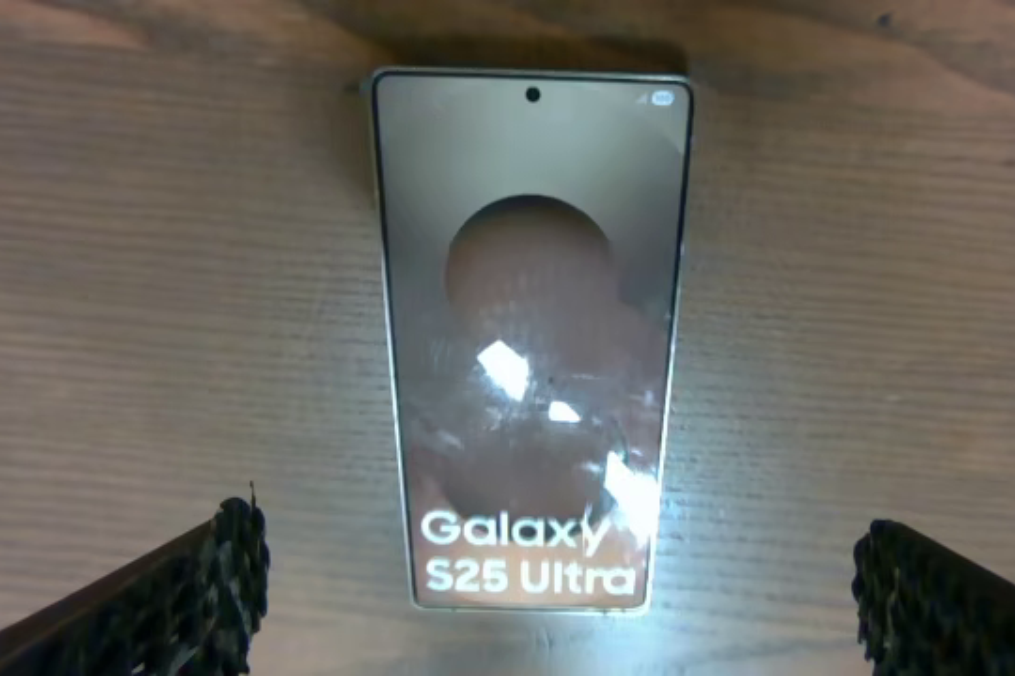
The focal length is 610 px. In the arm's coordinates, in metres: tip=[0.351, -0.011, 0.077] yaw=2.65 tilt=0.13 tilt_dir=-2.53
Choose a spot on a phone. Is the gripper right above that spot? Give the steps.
Phone: at (534, 158)
Where the gripper would land: (554, 370)
Gap right in the image: about -0.005 m
Gap up in the image: about 0.055 m
Image right, in the arm's axes = (cos(yaw), sin(yaw)) = (cos(2.65), sin(2.65)) = (-0.882, 0.472)
Image up, in the arm's axes = (-sin(yaw), cos(yaw)) = (-0.472, -0.882)
Move = gap right * image right + gap up * image up = -0.005 * (-0.882, 0.472) + 0.055 * (-0.472, -0.882) = (-0.022, -0.051) m
New position = tip + move = (0.351, -0.011) + (-0.022, -0.051) = (0.329, -0.062) m
Distance to move = sqrt((-0.022)^2 + (-0.051)^2) = 0.056 m
Lined up (within 0.02 m)? 0.056 >= 0.02, so no
